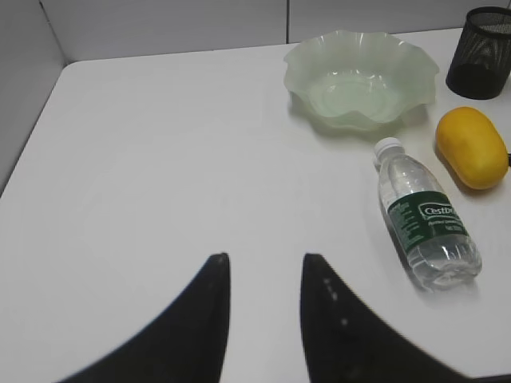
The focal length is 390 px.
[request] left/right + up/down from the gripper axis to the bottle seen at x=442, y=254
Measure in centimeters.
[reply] Right by 16.2 cm, then down by 11.4 cm.
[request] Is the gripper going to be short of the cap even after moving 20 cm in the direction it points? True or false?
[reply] True.
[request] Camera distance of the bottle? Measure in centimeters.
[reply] 35.1 cm.
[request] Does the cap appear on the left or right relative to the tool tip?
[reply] Right.
